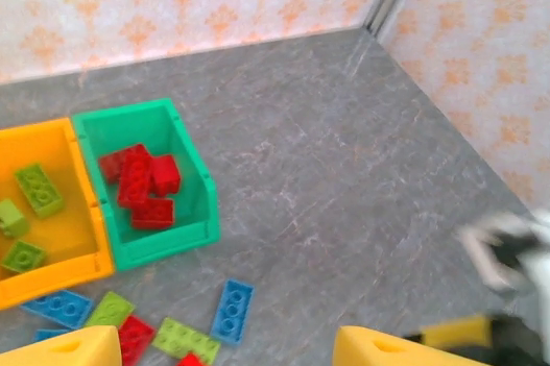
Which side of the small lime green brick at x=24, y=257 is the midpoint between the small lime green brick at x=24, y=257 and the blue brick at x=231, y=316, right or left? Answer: right
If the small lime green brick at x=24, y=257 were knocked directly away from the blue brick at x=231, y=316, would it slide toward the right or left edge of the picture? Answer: left
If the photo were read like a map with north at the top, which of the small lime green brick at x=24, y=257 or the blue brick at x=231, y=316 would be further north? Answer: the small lime green brick
